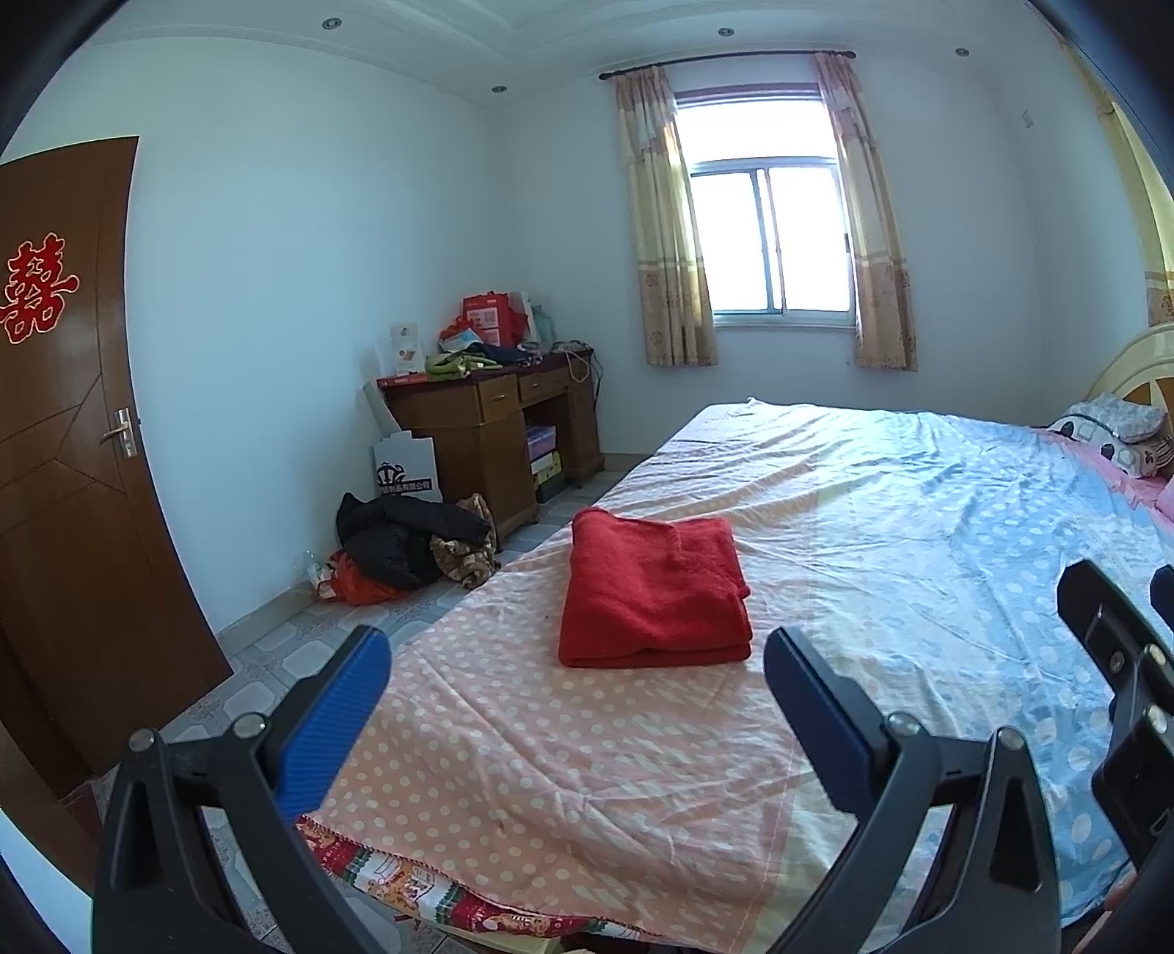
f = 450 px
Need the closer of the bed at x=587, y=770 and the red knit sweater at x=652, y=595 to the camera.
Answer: bed
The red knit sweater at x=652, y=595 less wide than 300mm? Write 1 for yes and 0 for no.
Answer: 1
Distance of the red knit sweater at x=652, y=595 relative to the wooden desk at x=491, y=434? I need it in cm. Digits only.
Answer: 154.5
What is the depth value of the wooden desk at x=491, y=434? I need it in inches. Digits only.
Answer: 74.2
